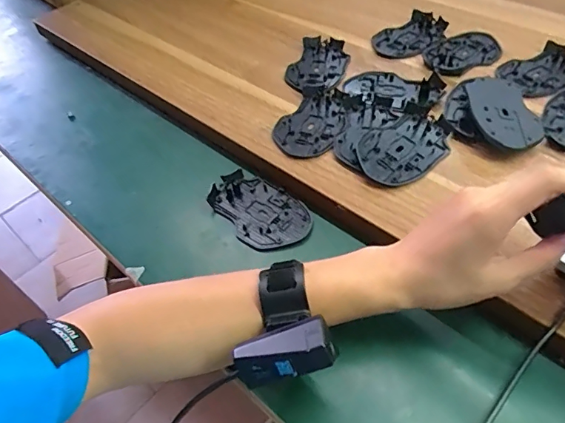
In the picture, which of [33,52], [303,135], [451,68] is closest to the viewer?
[303,135]

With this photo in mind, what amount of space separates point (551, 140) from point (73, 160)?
0.546m

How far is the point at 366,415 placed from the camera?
34.3cm

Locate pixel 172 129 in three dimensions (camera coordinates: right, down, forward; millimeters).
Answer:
(-142, -107, 583)

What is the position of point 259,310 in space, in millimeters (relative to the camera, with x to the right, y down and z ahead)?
(-17, 76, 343)

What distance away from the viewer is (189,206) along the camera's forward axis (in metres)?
0.499

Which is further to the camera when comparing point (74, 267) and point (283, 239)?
point (74, 267)

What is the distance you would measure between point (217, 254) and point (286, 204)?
0.089m

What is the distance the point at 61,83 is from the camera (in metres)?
0.679

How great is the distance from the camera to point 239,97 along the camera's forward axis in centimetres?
56.7

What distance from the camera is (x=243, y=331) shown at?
0.340 meters

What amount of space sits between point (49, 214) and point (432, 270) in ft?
5.025

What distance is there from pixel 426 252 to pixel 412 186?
144 mm

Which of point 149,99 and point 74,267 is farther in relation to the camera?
point 74,267

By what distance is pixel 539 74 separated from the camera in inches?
21.76

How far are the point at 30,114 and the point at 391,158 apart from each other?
509mm

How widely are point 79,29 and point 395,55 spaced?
51.6 centimetres

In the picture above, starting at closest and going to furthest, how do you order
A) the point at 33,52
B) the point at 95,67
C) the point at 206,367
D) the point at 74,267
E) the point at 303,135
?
the point at 206,367, the point at 303,135, the point at 95,67, the point at 33,52, the point at 74,267

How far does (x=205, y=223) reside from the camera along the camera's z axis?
0.483m

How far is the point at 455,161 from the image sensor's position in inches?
18.61

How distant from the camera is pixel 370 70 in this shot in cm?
57.9

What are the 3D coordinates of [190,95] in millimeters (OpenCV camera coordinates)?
(-119, -150, 581)

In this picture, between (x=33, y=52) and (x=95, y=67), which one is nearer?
(x=95, y=67)
